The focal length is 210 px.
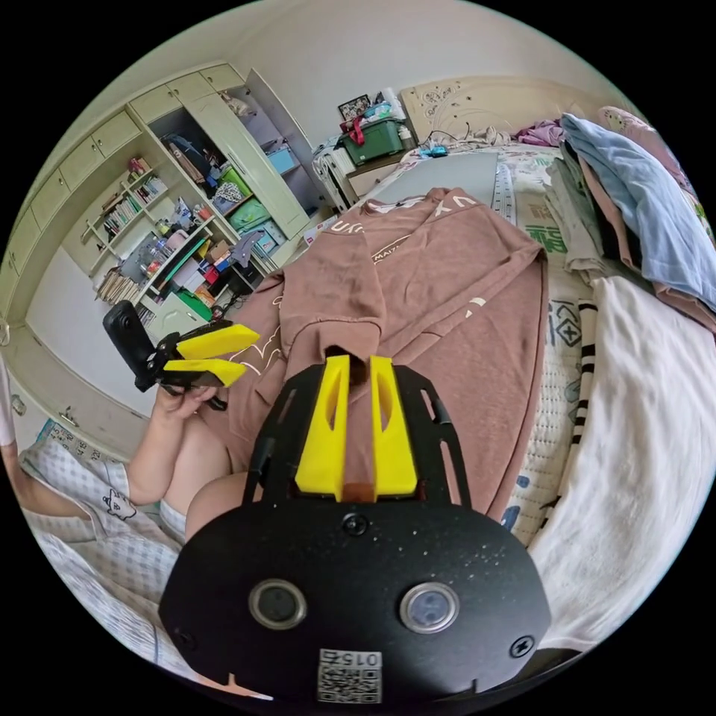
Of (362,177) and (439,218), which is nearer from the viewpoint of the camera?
(439,218)

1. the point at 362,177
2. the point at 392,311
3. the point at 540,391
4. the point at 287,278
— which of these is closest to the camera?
the point at 540,391

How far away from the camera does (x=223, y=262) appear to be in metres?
1.931

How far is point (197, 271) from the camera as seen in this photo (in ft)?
6.389

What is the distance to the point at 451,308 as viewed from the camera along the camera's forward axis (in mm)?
247

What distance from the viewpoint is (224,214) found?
68.44 inches

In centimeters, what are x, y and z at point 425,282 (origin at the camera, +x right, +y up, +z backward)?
(10.9, 12.8, -30.8)

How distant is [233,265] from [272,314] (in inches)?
71.71

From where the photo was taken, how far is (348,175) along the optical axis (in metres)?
1.609

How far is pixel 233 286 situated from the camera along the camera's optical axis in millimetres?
2393

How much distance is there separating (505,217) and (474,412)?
1.462ft

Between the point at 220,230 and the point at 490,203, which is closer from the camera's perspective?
the point at 490,203

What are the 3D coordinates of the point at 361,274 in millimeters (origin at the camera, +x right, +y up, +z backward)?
(11, 183, -412)

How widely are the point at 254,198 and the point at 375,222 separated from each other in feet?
7.992

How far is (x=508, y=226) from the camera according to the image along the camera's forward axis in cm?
27.9

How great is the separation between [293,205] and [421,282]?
2946 millimetres

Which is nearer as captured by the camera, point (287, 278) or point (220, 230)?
point (287, 278)

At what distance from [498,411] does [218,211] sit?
2737 mm

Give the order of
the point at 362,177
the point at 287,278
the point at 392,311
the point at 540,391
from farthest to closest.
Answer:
the point at 362,177, the point at 287,278, the point at 392,311, the point at 540,391

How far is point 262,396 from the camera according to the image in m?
0.335

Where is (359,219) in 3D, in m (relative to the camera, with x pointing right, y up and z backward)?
(0.011, 0.486, -0.619)

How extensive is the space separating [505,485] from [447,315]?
200 mm

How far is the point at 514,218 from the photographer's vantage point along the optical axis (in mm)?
314
